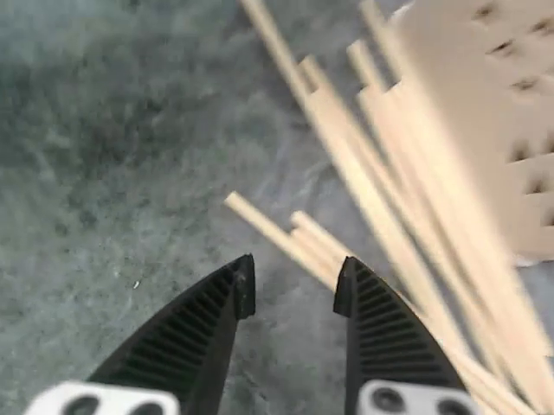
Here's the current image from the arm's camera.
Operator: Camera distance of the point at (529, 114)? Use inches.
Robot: That's 5.7 in.
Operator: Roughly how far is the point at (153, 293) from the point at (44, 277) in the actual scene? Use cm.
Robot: Approximately 3.5 cm.
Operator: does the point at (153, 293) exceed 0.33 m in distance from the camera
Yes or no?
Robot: No.
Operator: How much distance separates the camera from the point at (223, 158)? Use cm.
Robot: Its depth is about 15.3 cm.
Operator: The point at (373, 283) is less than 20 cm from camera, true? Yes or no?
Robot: Yes.
